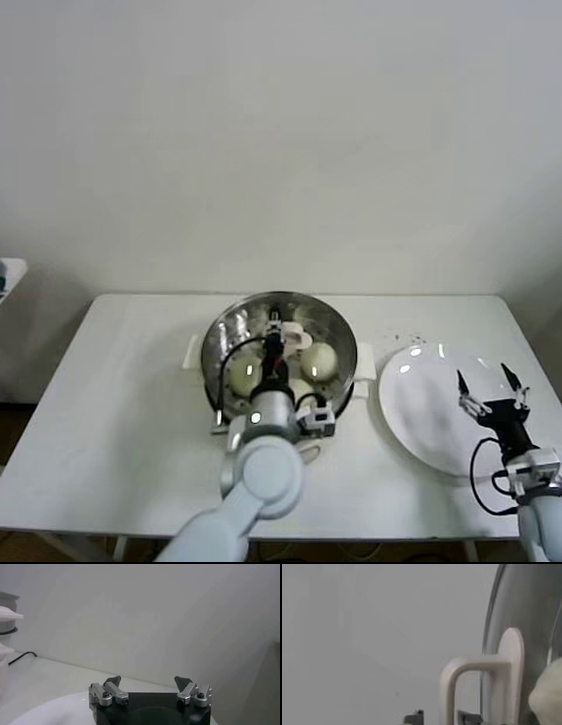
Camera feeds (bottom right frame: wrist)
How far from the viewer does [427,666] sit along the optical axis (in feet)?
1.761

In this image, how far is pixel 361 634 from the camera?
52.9cm

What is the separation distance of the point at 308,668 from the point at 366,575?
196 millimetres

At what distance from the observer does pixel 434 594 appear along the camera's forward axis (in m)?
0.524

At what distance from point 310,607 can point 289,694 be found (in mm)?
161

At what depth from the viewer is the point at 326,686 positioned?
537mm

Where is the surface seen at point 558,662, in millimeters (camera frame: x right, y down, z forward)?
(114, 15, 245)

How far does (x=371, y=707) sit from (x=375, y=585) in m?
0.220

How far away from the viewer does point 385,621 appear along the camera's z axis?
52.7cm

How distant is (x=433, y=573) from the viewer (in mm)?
518

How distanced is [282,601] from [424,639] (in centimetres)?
25.8

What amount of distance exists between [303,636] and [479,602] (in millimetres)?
319

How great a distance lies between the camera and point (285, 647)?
1.735 feet

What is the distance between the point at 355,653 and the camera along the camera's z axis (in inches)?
20.93

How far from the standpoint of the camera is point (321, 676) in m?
0.535

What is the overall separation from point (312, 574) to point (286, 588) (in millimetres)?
52

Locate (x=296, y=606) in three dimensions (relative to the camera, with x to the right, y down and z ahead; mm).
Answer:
(-221, -68, 522)

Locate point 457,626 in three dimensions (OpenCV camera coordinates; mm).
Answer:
(63, -32, 531)
